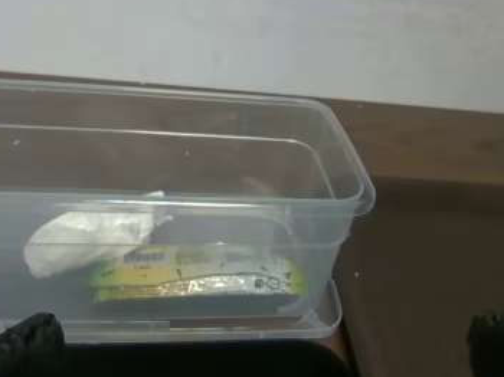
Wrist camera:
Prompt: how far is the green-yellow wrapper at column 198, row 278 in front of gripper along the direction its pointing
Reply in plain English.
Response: In the gripper's forward direction, the gap from the tips to the green-yellow wrapper at column 198, row 278 measures 15.0 cm.

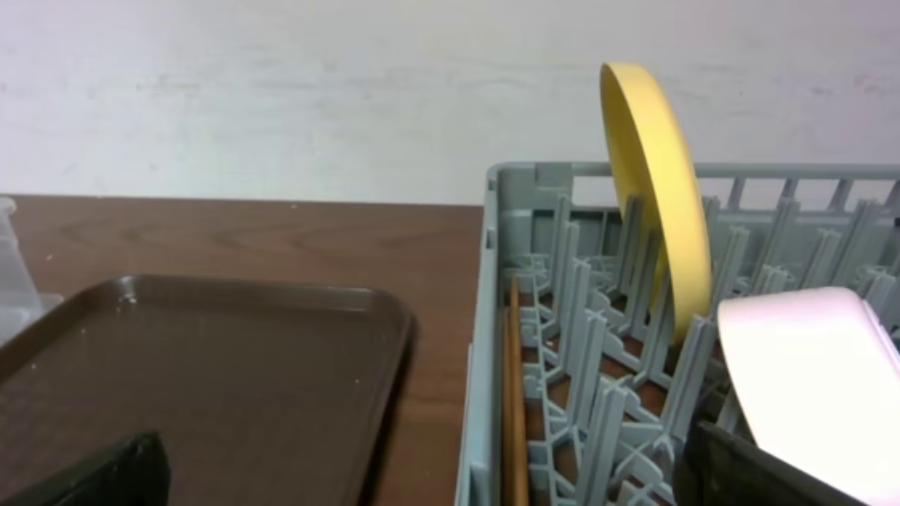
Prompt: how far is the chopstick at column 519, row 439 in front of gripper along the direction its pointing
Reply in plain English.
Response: In the gripper's forward direction, the gap from the tips to the chopstick at column 519, row 439 measures 14.9 cm.

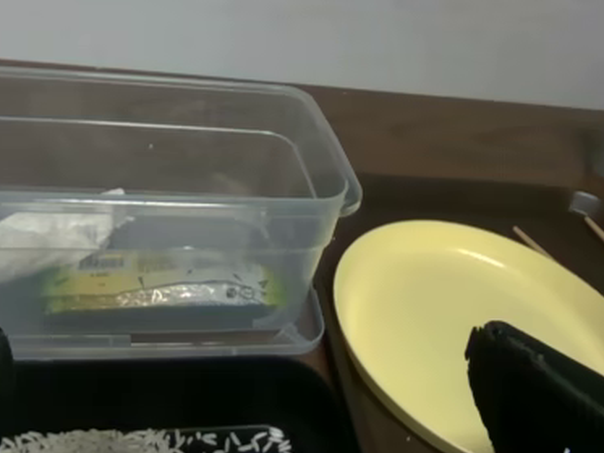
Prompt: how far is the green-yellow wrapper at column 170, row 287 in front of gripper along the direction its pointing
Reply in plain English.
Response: In the gripper's forward direction, the gap from the tips to the green-yellow wrapper at column 170, row 287 measures 15.0 cm.

